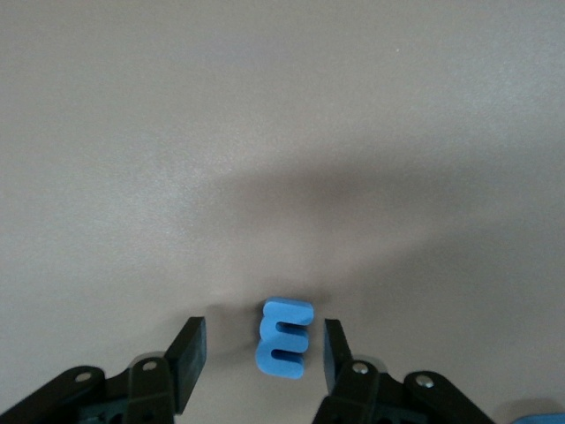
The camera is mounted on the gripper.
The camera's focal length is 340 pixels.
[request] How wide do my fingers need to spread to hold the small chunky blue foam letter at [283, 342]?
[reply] 0.024 m
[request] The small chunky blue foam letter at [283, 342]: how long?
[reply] 0.038 m
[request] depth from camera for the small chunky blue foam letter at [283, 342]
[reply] 0.165 m
